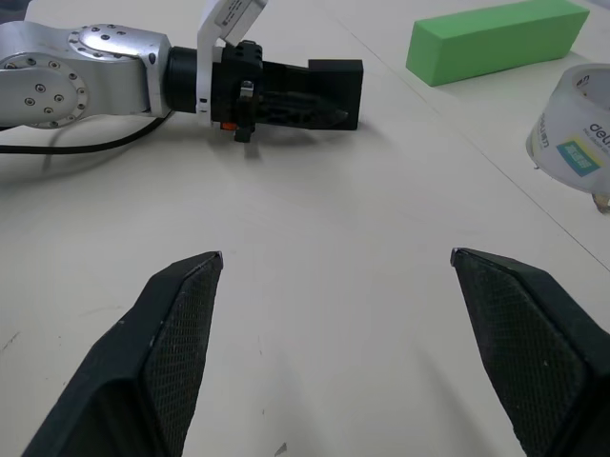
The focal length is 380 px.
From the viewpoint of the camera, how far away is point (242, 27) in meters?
0.246

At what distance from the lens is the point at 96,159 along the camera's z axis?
290 millimetres

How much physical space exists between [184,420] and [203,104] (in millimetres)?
236

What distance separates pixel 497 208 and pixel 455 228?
0.131ft

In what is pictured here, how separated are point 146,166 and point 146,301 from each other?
239mm

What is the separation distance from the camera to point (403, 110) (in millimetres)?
338

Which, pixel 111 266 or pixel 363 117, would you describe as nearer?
pixel 111 266

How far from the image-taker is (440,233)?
244 millimetres

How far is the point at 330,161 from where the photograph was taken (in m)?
0.288

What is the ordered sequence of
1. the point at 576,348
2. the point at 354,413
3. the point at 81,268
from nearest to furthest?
1. the point at 576,348
2. the point at 354,413
3. the point at 81,268

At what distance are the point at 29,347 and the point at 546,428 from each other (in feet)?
0.732

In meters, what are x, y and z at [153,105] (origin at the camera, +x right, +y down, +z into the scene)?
(-0.107, -0.091, 0.275)

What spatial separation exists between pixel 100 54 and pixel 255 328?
8.16 inches

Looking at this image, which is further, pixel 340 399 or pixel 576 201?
pixel 576 201

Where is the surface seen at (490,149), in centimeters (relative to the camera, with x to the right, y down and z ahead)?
(15.4, -6.4, 30.3)

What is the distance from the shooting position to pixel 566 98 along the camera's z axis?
0.259m

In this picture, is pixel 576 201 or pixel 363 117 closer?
pixel 576 201

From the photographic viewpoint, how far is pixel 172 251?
231mm

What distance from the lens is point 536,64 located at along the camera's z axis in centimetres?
39.5

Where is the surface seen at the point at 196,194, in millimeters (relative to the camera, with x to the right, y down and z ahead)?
(-73, -24, 264)

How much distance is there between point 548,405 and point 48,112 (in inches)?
12.11

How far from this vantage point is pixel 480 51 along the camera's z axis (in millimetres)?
347

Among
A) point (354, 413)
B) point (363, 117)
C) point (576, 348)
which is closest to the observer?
point (576, 348)
